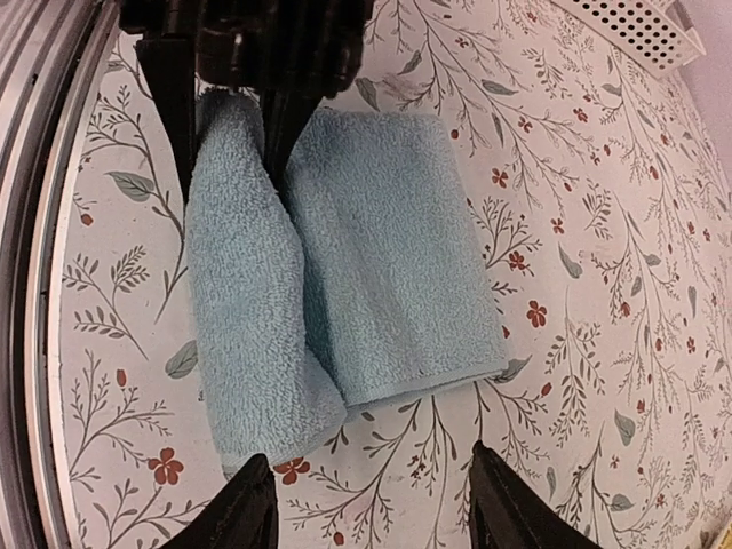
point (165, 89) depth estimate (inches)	4.7
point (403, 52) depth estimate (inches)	10.1
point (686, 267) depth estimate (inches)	11.4
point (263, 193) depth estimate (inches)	5.7
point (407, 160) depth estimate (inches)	8.4
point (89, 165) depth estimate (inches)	7.1
